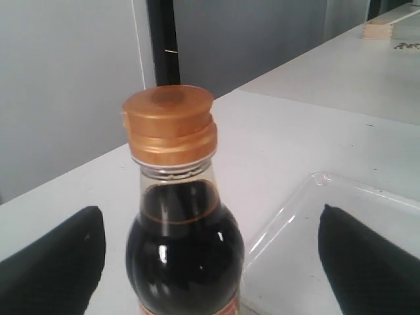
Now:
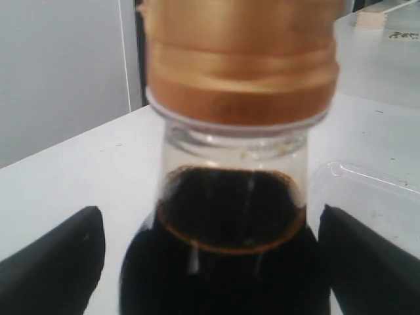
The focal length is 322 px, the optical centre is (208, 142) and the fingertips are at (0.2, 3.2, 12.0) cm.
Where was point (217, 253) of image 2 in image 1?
[176, 224]
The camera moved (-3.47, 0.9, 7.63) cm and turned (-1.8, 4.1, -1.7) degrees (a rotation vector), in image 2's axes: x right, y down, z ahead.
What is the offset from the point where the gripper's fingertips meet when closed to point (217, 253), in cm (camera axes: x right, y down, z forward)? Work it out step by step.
Same point in image 1: (176, 224)
Lens distortion: small
Without the rotation = (176, 224) rotated by (1.8, -4.1, 1.7) degrees = (151, 213)
Parallax in x = 151 - 217 = -66 px
Pixels from centre = 151 - 208 = -57 px
Depth = (focal length * move right - pixels from centre * move ahead) / parallax = (322 * (-3.47) - (-57) * 7.63) / (-66) = (-1117.34 - (-434.91)) / (-66) = -682.43 / (-66) = 10.3 cm
Right of the camera = (x - centre x) * depth / focal length = (217 - 208) * 10.3 / 322 = 0.3 cm
Down from the camera = (y - centre y) * depth / focal length = (253 - 142) * 10.3 / 322 = 3.6 cm
Offset = (right, down, depth) - fingertips = (0.3, 3.6, 10.3) - (0.2, 3.2, 12.0) = (0.1, 0.4, -1.7) cm
Between the fingers? yes
